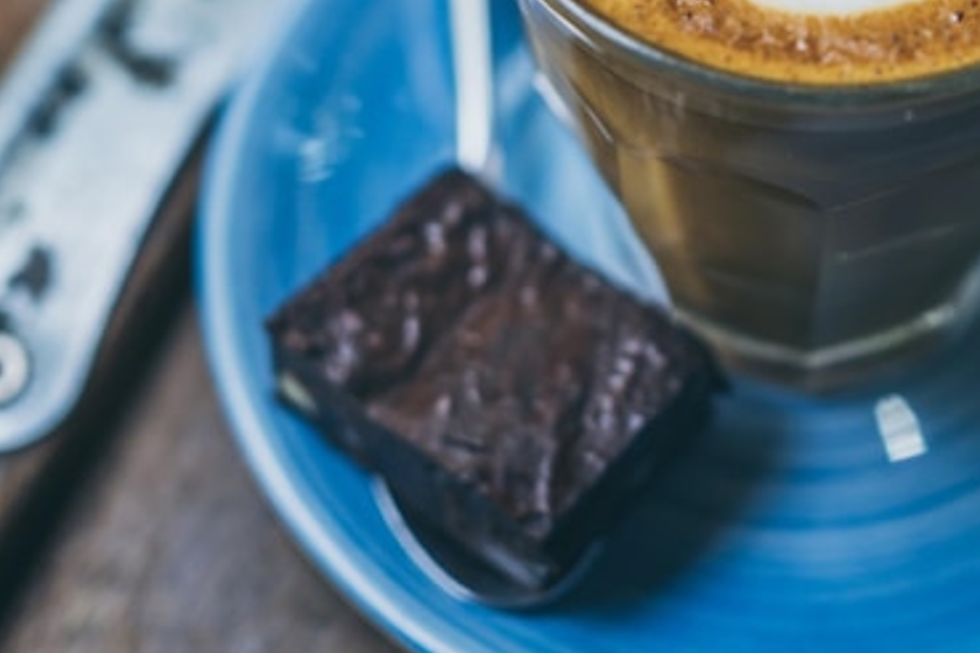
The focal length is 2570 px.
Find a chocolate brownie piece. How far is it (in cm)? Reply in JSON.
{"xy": [490, 378], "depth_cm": 29.0}
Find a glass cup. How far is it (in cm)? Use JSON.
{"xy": [808, 168], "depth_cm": 27.5}
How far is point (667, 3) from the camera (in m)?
0.268
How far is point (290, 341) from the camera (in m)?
0.293
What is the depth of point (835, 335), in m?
0.324
